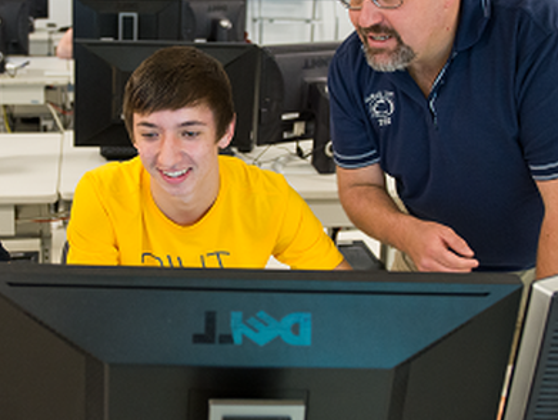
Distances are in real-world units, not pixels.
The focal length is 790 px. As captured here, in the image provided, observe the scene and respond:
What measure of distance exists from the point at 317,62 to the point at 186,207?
1.39 meters

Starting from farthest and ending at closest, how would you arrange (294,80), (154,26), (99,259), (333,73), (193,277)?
(154,26) → (294,80) → (333,73) → (99,259) → (193,277)

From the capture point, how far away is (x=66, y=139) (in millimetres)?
3182

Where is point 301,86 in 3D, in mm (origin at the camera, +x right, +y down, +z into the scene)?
(79, -442, 2824)

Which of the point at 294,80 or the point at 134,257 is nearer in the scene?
the point at 134,257

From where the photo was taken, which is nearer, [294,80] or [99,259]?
[99,259]

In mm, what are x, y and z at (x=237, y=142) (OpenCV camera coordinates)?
(-149, -242, 2794)

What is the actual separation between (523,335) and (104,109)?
80.8 inches

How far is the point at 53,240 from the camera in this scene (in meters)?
2.66

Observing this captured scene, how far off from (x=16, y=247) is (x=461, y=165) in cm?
159

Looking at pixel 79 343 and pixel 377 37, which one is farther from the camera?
pixel 377 37

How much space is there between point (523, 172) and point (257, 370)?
105cm

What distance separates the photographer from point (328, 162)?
2926 mm

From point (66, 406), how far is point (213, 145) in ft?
2.95

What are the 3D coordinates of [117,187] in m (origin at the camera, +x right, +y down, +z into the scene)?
(-0.33, -0.05, 1.61)

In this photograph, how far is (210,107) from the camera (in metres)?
1.61

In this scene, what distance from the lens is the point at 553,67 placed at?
60.1 inches

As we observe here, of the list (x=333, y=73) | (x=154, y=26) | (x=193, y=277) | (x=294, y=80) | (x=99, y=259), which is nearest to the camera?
(x=193, y=277)

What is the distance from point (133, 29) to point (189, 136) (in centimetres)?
236

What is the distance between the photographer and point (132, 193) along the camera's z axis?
5.27 feet

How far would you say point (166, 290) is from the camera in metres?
0.76

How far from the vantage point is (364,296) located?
2.62ft

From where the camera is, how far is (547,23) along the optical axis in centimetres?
155
